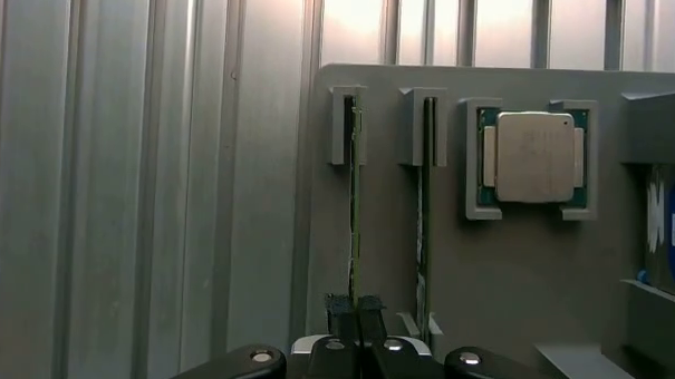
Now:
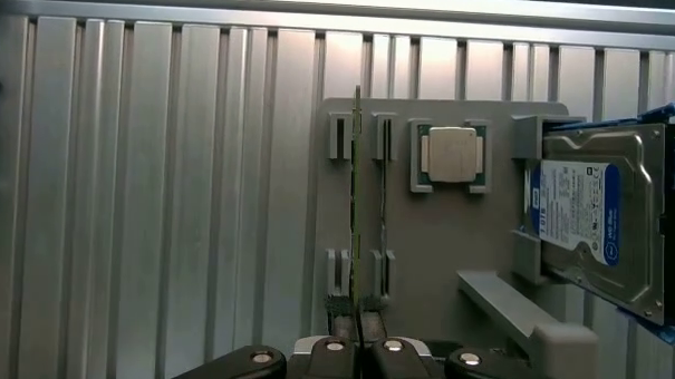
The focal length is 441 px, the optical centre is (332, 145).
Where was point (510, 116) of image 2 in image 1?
[621, 95]
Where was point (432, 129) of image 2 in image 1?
[501, 116]
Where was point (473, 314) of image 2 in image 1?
out of view
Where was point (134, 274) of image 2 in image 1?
[9, 353]
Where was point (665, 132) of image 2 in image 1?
out of view
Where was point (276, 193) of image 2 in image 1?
[242, 219]
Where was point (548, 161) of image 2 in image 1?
out of view
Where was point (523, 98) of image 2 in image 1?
[639, 67]
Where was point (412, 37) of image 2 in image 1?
out of view
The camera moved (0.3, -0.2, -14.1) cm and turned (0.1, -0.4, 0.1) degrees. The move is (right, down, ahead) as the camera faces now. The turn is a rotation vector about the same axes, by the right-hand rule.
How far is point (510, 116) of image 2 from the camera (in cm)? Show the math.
Match in image 1: (621, 95)
Lens distortion: small
With the camera's turn undone = (621, 95) rotated by (-0.1, 0.4, -0.1) degrees = (625, 95)
Disparity in x = 625 - 510 = 115 px
Pixels from centre = 625 - 332 = 293 px
Depth = (focal length * move right - pixels from centre * move ahead) / disparity = (441 * 0.3 - 293 * (-14.1)) / 115 = (132.3 - (-4131.3)) / 115 = 4263.6 / 115 = 37.1 cm
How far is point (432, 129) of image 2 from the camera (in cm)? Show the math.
Match in image 1: (501, 116)
Lens distortion: small
With the camera's turn undone = (501, 116) rotated by (-0.1, 0.4, -0.1) degrees = (504, 116)
Disparity in x = 504 - 432 = 72 px
Pixels from centre = 504 - 332 = 172 px
Depth = (focal length * move right - pixels from centre * move ahead) / disparity = (441 * 0.3 - 172 * (-14.1)) / 72 = (132.3 - (-2425.2)) / 72 = 2557.5 / 72 = 35.5 cm
